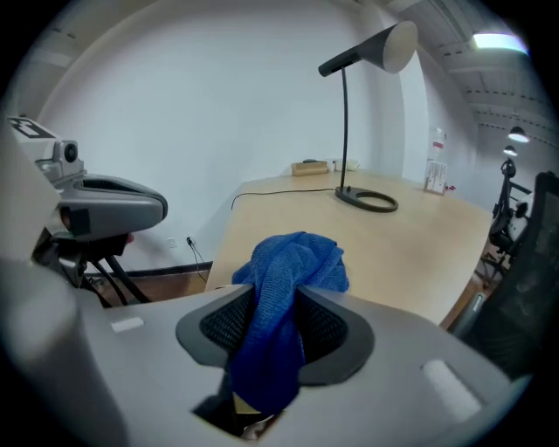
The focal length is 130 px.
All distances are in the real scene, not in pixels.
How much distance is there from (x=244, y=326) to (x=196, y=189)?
1.075 meters

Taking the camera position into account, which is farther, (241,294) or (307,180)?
(307,180)

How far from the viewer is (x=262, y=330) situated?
0.263ft

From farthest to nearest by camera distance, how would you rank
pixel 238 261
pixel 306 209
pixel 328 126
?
pixel 328 126 > pixel 306 209 > pixel 238 261

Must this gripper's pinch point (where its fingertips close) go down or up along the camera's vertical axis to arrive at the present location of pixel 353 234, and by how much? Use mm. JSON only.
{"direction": "up", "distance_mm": 31}

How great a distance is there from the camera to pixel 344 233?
0.791ft

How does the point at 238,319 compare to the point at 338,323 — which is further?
the point at 238,319

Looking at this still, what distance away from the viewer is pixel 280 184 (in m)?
0.686

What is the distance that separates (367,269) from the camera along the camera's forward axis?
15.9 cm

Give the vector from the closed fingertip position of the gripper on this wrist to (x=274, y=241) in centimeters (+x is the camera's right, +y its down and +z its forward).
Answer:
(0.4, -3.5, 2.0)

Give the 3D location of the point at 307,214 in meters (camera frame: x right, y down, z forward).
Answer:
(0.074, -0.022, 0.331)

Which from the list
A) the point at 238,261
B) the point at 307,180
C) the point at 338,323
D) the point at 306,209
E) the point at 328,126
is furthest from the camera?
the point at 328,126

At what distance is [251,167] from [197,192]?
45.9cm

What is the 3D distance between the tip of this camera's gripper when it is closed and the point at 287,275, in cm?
1.9

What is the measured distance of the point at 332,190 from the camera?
1.625 feet

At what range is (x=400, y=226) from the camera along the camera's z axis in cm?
23.0

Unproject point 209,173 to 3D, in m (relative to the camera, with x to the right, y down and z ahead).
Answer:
(-0.508, -0.368, 0.877)

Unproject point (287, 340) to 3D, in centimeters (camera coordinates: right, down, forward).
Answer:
(0.8, 9.4, 8.5)

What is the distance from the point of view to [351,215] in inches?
11.92

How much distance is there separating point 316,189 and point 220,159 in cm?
72.6

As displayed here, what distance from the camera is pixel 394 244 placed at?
7.48 inches

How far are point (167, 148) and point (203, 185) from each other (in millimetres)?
412

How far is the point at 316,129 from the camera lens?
86.0 centimetres

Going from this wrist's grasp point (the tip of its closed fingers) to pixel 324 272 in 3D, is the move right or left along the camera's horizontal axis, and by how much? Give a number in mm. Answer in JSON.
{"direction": "right", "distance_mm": 52}

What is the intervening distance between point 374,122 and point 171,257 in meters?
2.380

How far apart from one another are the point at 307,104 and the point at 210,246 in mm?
1433
